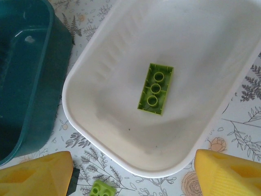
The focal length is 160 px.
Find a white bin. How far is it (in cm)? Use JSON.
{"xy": [122, 40], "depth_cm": 23.5}
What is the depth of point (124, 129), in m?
0.224
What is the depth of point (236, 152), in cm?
18.9
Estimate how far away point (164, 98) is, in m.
0.200
